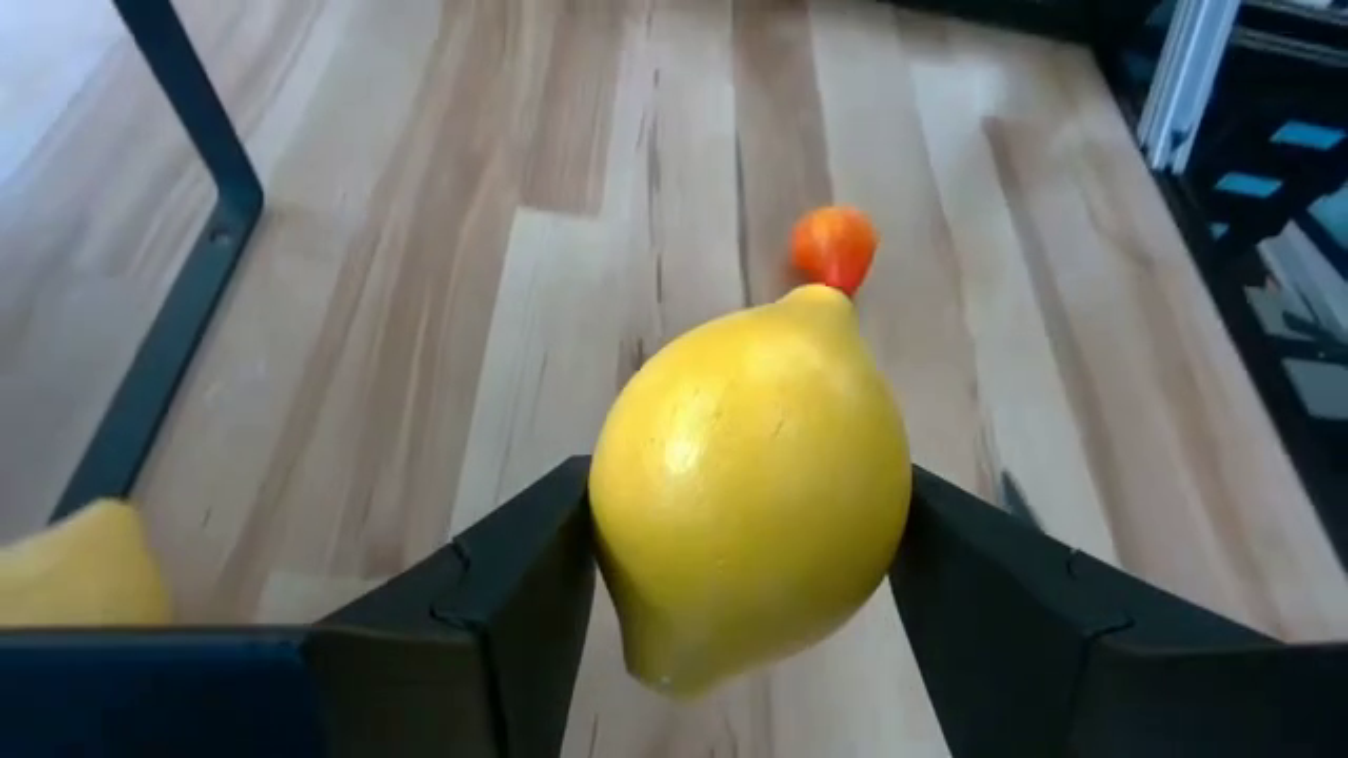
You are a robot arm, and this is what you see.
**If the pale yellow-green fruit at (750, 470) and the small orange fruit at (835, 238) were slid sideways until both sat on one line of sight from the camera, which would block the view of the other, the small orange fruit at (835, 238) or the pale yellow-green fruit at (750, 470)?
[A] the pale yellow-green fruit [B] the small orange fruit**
A

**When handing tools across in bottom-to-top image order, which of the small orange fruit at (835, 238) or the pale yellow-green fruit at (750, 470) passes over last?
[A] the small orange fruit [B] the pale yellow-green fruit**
A

